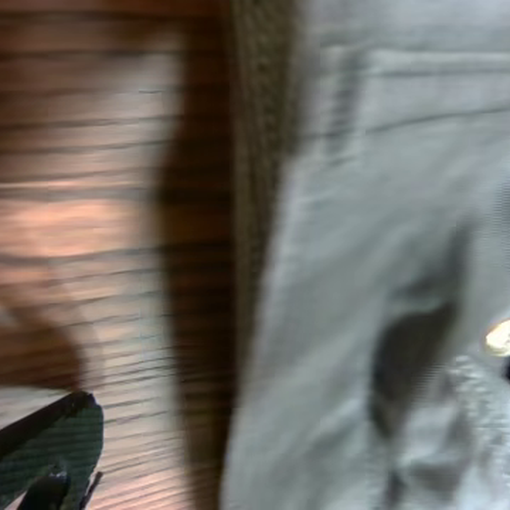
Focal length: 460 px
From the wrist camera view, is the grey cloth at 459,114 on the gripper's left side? No.
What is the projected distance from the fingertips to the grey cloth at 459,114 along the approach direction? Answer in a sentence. In the gripper's forward direction, the gap from the tips to the grey cloth at 459,114 measures 3.5 centimeters.
